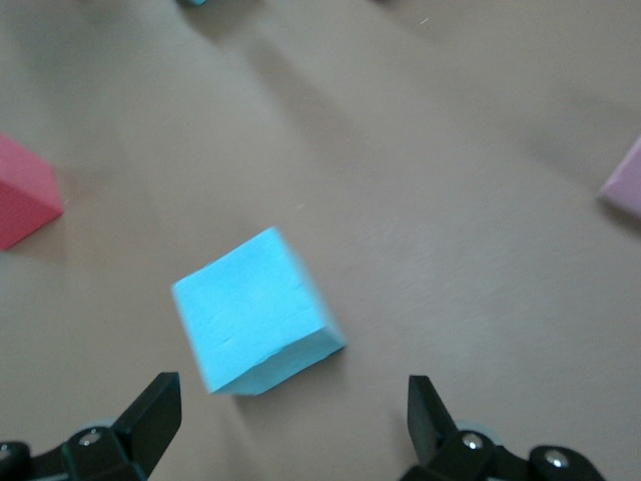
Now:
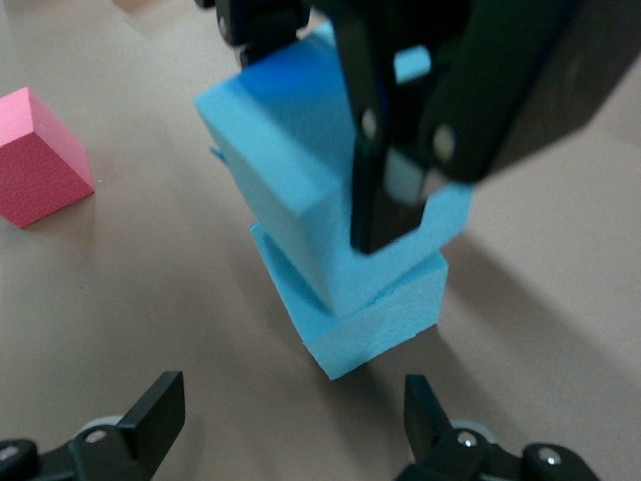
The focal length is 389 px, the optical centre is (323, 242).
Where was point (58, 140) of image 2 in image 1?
[21, 172]
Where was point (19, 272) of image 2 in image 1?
[6, 291]
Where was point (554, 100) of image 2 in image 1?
moved
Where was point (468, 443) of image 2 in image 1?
on the gripper
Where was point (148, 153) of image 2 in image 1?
[107, 172]
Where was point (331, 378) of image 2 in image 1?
[254, 394]
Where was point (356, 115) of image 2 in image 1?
moved
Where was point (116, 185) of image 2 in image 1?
[81, 206]
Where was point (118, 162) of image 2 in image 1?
[81, 181]
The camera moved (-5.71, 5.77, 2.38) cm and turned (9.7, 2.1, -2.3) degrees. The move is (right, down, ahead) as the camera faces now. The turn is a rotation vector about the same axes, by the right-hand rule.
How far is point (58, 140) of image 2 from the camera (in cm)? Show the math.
In image 1: (21, 172)
Lens distortion: small
With the camera's turn undone = (21, 172) rotated by (-9.7, -2.1, 2.3) degrees = (5, 225)
Shift in y = 225 − 140 = 85 px
Pixels from centre = 225 − 242 = -17 px
Depth = (focal length × move down − pixels from centre × move ahead) / shift = (389 × 5.77 − (-17) × 2.38) / 85 = (2244.53 − (-40.46)) / 85 = 2284.99 / 85 = 26.9 cm
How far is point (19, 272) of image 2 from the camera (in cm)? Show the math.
In image 1: (6, 291)
Lens distortion: small
With the camera's turn undone = (6, 291) rotated by (-9.7, -2.1, 2.3) degrees = (-33, 349)
Shift in y = 349 − 272 = 77 px
Pixels from centre = 349 − 242 = 107 px
Depth = (focal length × move down − pixels from centre × move ahead) / shift = (389 × 5.77 − 107 × 2.38) / 77 = (2244.53 − 254.66) / 77 = 1989.87 / 77 = 25.8 cm
